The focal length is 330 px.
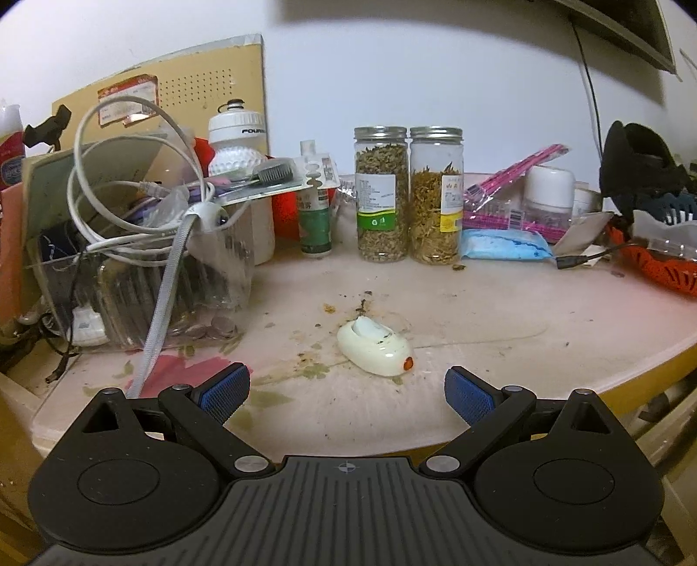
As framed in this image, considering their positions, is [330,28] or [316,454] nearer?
[316,454]

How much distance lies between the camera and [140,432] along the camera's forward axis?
6.3 cm

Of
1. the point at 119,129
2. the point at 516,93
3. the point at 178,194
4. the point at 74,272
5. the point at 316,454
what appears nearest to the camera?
the point at 316,454

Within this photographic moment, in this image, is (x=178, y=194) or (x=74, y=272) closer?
(x=74, y=272)

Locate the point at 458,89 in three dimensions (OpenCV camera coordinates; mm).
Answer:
(183, -330, 427)

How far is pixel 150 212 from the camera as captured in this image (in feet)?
0.853

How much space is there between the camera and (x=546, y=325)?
21.7cm

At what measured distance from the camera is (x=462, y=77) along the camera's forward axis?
419mm

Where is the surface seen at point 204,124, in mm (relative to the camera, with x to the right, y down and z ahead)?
(-203, -242, 390)

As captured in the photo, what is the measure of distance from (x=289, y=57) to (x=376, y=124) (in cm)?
17.2

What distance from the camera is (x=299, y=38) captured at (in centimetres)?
37.7

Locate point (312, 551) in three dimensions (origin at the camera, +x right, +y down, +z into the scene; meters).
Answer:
(-0.005, 0.040, 0.038)

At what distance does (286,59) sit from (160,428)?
1.642 feet

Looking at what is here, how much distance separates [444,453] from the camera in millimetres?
64

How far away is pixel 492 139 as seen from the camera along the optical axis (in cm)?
46.5

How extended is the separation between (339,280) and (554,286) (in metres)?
0.217

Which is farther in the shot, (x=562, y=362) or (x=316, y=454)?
(x=562, y=362)

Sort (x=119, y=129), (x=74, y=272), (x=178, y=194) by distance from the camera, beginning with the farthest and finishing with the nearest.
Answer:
(x=119, y=129) > (x=178, y=194) > (x=74, y=272)

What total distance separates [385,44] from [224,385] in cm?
51.5

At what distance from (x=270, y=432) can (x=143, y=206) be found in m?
0.254

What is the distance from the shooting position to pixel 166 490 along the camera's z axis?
47 millimetres

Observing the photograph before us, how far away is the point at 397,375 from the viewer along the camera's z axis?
0.178 m

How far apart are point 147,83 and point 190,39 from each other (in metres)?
0.100
